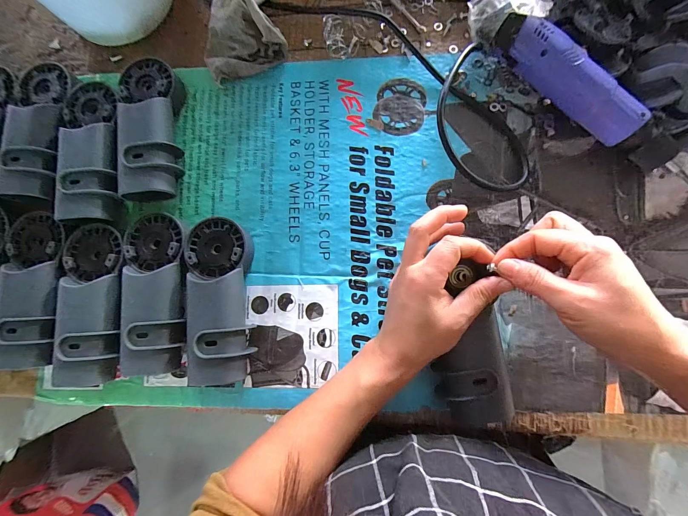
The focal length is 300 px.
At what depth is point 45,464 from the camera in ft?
2.936

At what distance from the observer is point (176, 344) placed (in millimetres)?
289

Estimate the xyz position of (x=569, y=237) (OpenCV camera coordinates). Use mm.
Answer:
(164, -15, 216)

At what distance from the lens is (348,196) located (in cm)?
32.5

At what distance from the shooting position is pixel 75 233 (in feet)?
1.069

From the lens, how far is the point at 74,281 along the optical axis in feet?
1.020

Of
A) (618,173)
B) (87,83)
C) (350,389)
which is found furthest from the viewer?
(87,83)

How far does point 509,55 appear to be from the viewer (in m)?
0.297

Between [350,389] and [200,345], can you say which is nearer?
[350,389]

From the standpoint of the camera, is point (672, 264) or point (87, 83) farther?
point (87, 83)

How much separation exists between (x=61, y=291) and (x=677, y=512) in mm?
1069

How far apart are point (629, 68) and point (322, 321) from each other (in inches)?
15.94

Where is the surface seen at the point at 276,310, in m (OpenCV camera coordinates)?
(-0.072, 0.056, 0.317)

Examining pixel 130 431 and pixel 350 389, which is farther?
pixel 130 431

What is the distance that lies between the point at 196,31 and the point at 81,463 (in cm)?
131.4

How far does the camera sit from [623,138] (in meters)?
0.291

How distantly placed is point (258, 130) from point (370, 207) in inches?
6.25

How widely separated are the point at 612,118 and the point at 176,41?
48.8 centimetres

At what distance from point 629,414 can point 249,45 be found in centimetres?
54.0

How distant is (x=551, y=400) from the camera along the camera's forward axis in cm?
29.0

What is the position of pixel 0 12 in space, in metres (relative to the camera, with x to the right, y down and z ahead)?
(-0.453, -0.323, 0.393)

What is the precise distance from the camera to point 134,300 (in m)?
0.295

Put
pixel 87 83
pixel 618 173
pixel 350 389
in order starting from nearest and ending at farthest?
pixel 350 389 < pixel 618 173 < pixel 87 83
